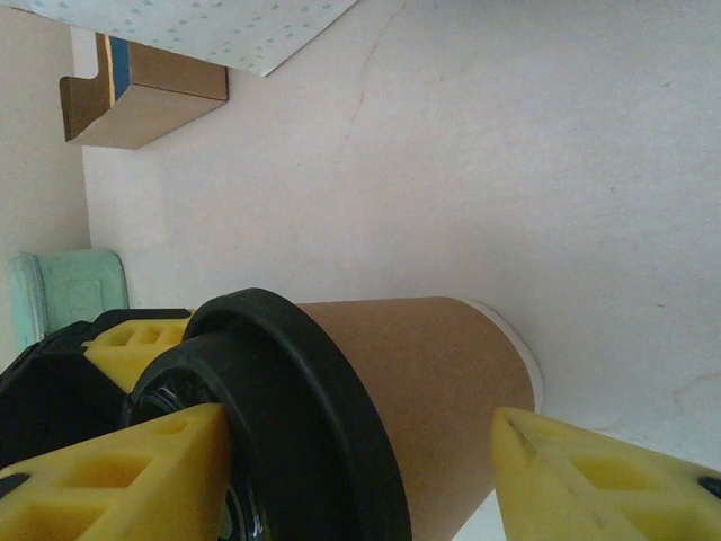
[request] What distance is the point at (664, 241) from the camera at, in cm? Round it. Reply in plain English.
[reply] Estimated at 12cm.
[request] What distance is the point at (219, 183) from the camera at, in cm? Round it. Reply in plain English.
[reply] Estimated at 31cm.
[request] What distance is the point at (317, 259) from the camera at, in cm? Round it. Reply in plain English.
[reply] Estimated at 23cm.
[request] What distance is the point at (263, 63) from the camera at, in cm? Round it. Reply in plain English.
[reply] Estimated at 23cm.
